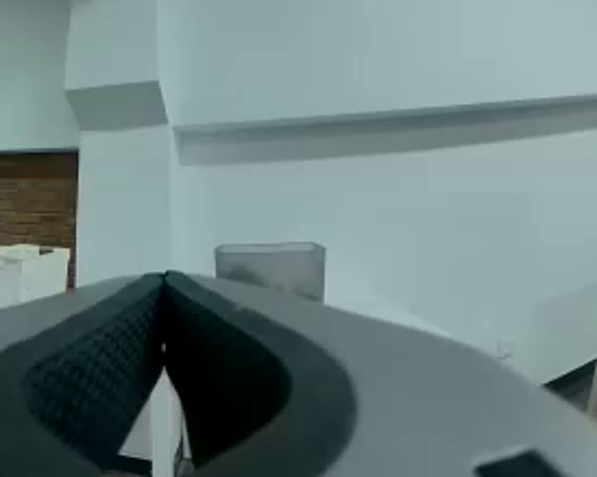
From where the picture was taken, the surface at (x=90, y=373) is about 2.7 inches away.
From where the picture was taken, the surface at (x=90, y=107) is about 39.4 inches away.
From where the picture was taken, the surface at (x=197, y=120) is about 46.5 inches away.
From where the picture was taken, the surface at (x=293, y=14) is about 47.8 inches away.
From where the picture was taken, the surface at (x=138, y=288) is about 3.8 inches away.
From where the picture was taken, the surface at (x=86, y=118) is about 40.8 inches away.
